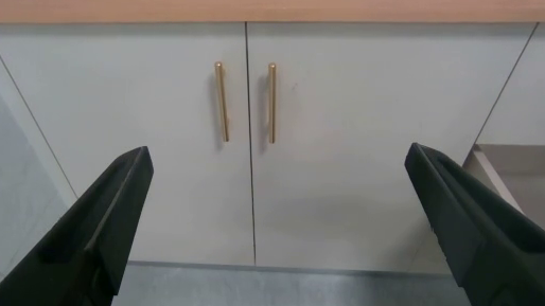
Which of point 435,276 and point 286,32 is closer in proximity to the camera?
point 286,32

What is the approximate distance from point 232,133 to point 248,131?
3.1 cm

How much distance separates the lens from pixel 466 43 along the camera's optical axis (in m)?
0.53

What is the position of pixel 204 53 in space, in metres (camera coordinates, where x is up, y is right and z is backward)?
(0.156, -0.108, -0.542)

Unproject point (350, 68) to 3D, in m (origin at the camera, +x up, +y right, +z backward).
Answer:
(0.133, 0.121, -0.556)

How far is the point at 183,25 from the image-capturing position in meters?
0.51

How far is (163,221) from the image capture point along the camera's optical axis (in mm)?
839

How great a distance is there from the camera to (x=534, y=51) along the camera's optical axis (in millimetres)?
536

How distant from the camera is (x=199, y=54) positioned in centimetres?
54.3

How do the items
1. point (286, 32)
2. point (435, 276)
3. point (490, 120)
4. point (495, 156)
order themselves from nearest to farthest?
point (286, 32) → point (490, 120) → point (495, 156) → point (435, 276)

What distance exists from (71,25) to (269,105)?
328mm

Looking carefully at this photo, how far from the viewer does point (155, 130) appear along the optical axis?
2.124ft

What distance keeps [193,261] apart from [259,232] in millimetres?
240

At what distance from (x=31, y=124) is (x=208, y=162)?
1.151 ft

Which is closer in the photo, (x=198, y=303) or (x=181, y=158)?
(x=181, y=158)

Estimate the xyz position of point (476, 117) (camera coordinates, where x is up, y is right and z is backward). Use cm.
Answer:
(6.2, 35.4, -61.5)

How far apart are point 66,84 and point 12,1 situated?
0.471 feet

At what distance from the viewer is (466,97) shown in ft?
1.93

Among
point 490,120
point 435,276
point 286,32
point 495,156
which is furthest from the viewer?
point 435,276

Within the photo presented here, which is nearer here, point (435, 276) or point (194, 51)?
point (194, 51)

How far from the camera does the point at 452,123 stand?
24.54 inches

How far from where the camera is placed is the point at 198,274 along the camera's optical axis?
1.07 meters

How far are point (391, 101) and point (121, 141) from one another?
20.06 inches
